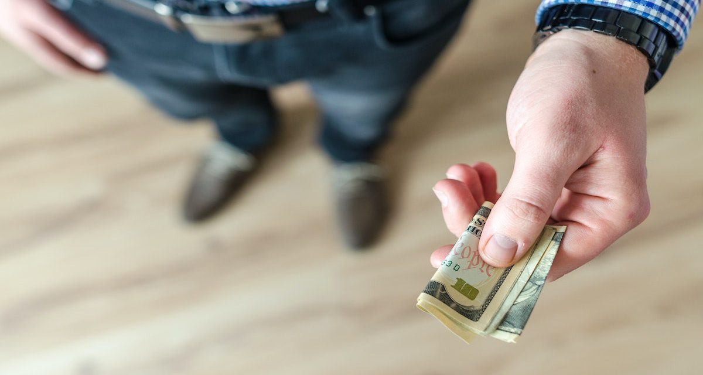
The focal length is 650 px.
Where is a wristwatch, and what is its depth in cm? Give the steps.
Pixel: (616, 28)
Edge pixels: (544, 13), (675, 52)
Apparent size = sqrt((675 - 544)^2 + (52 - 13)^2) = 137 px
Real size ≈ 6.9 cm
Distance = focal length * real size / apparent size = 650 * 6.9 / 137 = 32.7 cm
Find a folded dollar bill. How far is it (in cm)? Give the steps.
Pixel: (488, 285)
Edge pixels: (434, 316), (565, 230)
Apparent size = sqrt((565 - 434)^2 + (316 - 230)^2) = 157 px
Real size ≈ 8.2 cm
Distance = focal length * real size / apparent size = 650 * 8.2 / 157 = 33.9 cm
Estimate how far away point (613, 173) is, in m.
0.320
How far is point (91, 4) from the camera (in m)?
0.475
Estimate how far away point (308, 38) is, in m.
0.461
